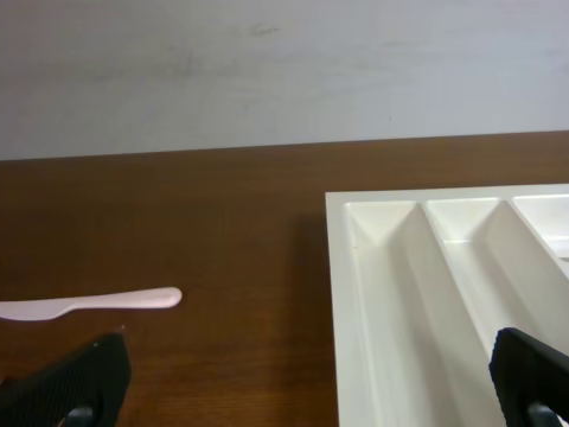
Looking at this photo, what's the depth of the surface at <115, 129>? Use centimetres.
~61.5 cm

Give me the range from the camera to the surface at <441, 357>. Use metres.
~0.279 m

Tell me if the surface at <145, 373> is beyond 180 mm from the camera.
yes

